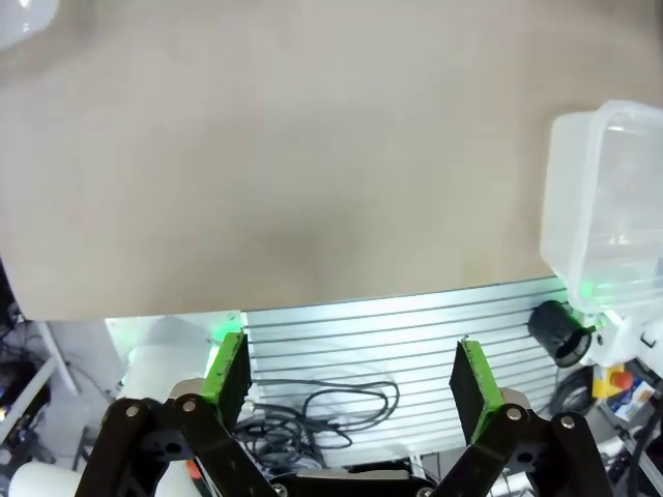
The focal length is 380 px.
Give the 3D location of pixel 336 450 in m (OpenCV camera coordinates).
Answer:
(0.009, 0.401, 0.695)

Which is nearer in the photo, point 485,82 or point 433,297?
point 485,82

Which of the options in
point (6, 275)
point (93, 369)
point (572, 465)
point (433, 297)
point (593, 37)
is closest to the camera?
point (572, 465)

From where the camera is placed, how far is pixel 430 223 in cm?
37.4

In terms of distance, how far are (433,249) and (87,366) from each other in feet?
5.93

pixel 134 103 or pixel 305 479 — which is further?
pixel 134 103

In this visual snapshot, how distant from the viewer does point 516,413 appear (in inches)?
3.68

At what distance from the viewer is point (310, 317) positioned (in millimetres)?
573

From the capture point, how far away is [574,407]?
2.251 feet

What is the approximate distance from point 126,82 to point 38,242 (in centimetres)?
22.1

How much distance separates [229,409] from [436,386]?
0.62m

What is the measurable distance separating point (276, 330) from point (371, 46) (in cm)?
43.1

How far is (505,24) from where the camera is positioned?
0.977 feet

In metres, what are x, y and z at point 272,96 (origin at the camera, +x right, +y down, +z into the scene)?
(-0.053, -0.142, 0.318)

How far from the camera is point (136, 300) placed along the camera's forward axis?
15.21 inches

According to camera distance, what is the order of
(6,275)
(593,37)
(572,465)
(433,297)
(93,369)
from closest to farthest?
(572,465), (593,37), (6,275), (433,297), (93,369)

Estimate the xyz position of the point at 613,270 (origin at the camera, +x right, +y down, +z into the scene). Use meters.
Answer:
(0.389, 0.023, 0.416)

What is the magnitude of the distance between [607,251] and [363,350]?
0.41m

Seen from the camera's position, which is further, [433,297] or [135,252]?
[433,297]

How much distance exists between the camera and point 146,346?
51.6 centimetres

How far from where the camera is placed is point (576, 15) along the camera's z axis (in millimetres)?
291

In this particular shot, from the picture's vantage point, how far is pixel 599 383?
626 millimetres

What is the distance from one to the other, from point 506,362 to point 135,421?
2.288 ft
